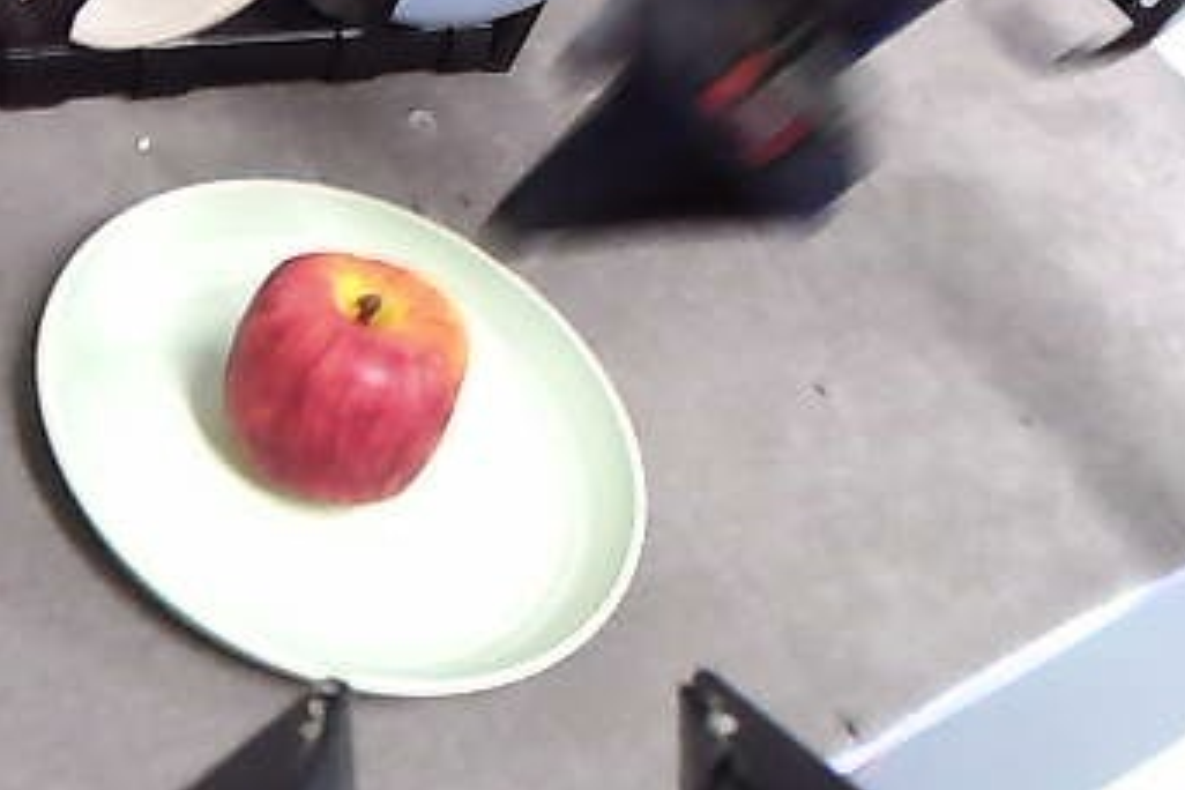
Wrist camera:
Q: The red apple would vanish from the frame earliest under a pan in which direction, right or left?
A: Right
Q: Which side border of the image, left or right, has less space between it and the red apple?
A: Left
